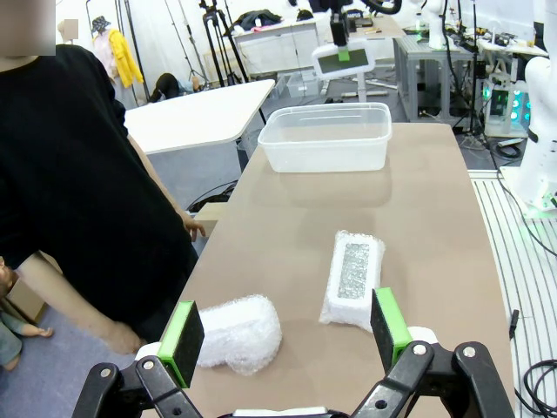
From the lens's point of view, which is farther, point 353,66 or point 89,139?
point 353,66

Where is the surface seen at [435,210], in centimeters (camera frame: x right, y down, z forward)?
(32.8, -0.9, 61.9)

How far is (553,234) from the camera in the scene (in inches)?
24.40

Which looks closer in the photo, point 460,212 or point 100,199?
point 100,199

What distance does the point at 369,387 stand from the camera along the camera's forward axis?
1.297ft

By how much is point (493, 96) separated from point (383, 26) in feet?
3.43

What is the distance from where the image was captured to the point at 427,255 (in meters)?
0.54

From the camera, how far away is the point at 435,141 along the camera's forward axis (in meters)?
0.80

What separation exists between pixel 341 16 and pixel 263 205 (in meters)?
0.46

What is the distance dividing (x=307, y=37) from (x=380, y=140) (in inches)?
127.39

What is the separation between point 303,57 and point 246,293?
358.3 centimetres

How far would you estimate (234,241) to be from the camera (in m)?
0.67

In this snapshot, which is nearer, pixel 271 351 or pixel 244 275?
pixel 271 351

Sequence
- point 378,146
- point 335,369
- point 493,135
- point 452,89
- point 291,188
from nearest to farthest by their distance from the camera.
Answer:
1. point 335,369
2. point 378,146
3. point 291,188
4. point 493,135
5. point 452,89

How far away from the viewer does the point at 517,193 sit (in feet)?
2.42

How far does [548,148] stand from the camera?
0.58m

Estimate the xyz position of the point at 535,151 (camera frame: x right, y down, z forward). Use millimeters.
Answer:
(661, -164, 621)

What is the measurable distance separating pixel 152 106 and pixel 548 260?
1860mm

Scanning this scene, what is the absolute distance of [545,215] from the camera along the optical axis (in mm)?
660

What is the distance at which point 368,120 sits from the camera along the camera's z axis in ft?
2.75

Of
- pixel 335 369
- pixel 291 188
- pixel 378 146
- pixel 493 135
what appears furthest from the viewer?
pixel 493 135

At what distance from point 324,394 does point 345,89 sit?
348.0 centimetres

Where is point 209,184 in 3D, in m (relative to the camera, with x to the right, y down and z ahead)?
(-0.595, -0.249, 2.564)
